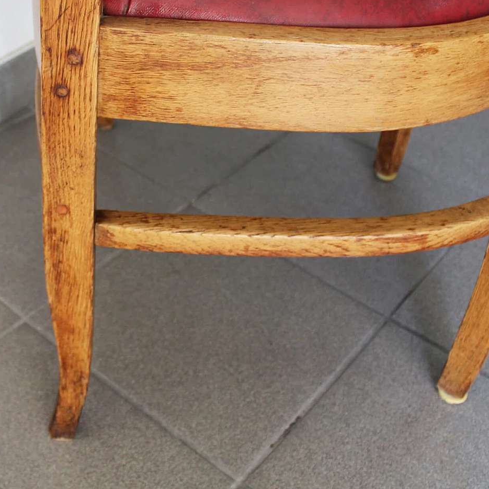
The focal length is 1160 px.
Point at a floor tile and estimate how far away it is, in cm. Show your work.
Pixel: (221, 342)
Edge pixels: (37, 317), (342, 359)
Size in the image = √((342 − 37)² + (359 − 317)²) = 308 px
Real size ≈ 35.7 cm
Depth = focal length × real size / size in the image = 1160 × 35.7 / 308 = 134.5 cm
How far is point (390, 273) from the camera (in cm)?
148.6
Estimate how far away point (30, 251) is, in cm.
142.5
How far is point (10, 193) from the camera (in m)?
1.512
